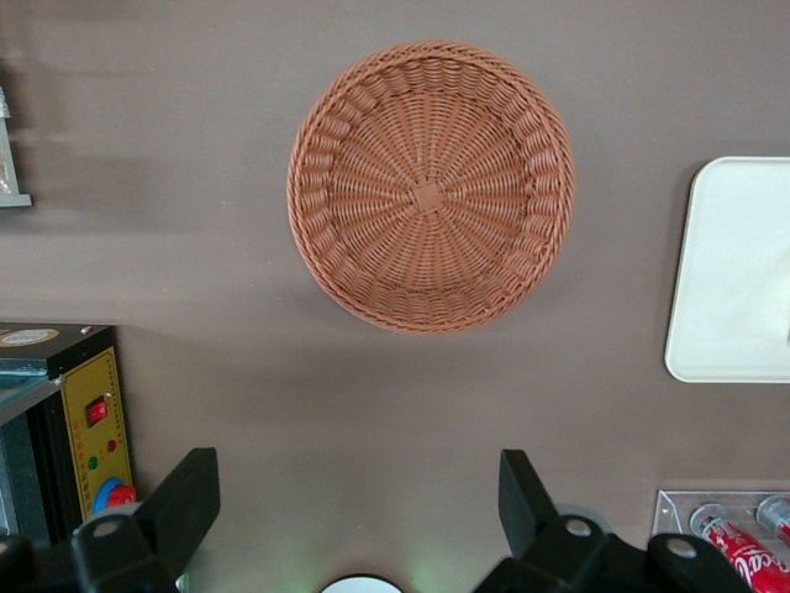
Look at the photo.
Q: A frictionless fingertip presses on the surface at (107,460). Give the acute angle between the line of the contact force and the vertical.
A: 88°.
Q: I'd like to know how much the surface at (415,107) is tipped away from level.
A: 4°.
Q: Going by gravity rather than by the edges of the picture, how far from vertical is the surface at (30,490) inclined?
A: 89°.
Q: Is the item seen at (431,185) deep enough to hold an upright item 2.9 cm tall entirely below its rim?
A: Yep.
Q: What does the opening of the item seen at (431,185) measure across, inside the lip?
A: 27.3 cm.
